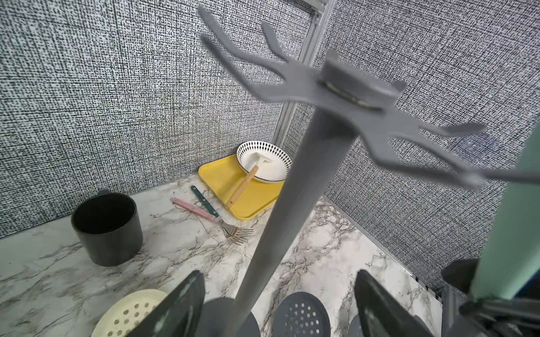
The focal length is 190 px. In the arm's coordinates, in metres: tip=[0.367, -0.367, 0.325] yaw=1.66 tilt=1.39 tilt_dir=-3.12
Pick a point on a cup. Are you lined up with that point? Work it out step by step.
Cup: pixel (105, 222)
Going straight down, the gripper lands at: (276, 278)
Gap right in the picture: about -0.233 m
Gap up in the picture: about 0.172 m
Picture right, in the arm's axes = (cos(yaw), sin(yaw)) = (cos(1.66), sin(1.66)) = (-0.089, 0.996)
Picture up, in the arm's axes = (-sin(yaw), cos(yaw)) = (-0.996, -0.089)
Move = gap right * picture right + gap up * picture up = -0.233 * (-0.089, 0.996) + 0.172 * (-0.996, -0.089) = (-0.151, -0.247) m
Target = tip + move = (0.367, -0.367) + (-0.151, -0.247) = (0.216, -0.614) m
Distance to move = sqrt((-0.151)^2 + (-0.247)^2) = 0.289 m
Lined up (within 0.02 m)? 0.289 >= 0.02, so no
